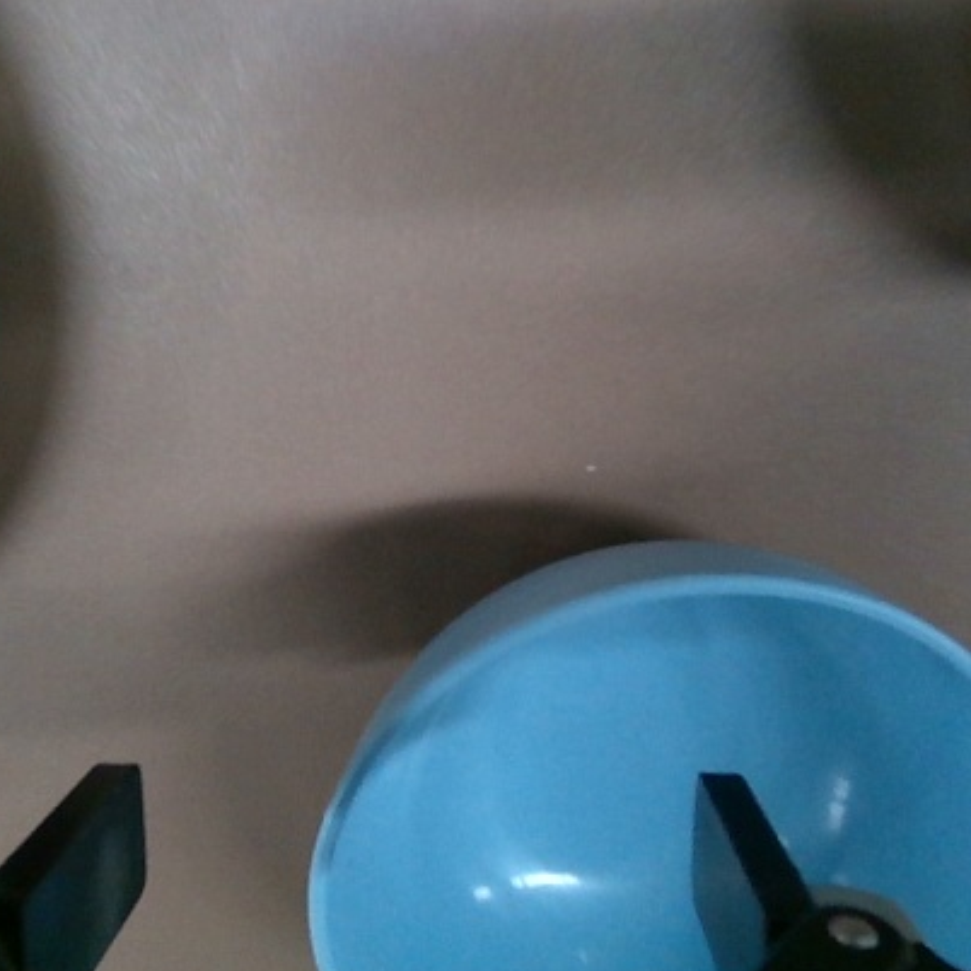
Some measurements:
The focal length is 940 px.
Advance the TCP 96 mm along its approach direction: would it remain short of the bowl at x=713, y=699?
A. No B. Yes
A
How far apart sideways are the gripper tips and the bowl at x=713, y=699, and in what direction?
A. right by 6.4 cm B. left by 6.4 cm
A
